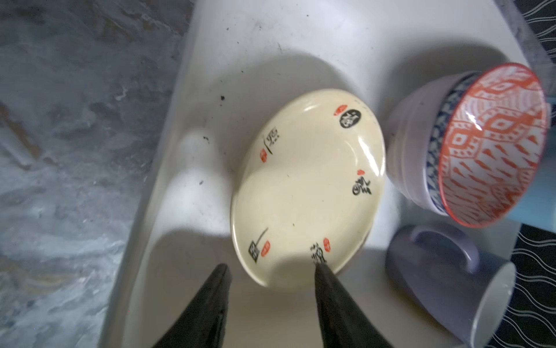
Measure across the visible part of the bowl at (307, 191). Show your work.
Real size ≈ 14.2 cm
Edges: (283, 289), (332, 89)
Size in pixels = sqrt((332 - 283)^2 + (289 - 89)^2) = 206 px
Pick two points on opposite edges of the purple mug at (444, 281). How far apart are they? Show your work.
Real size ≈ 8.7 cm
Edges: (427, 311), (471, 240)
Size in pixels = sqrt((471 - 427)^2 + (311 - 240)^2) = 84 px
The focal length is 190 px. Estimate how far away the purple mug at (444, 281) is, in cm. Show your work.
Depth = focal length * real size / size in pixels = 190 * 8.7 / 84 = 19.7 cm
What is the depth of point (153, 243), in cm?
13.5
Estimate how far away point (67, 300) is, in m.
0.121
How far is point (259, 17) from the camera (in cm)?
14.0
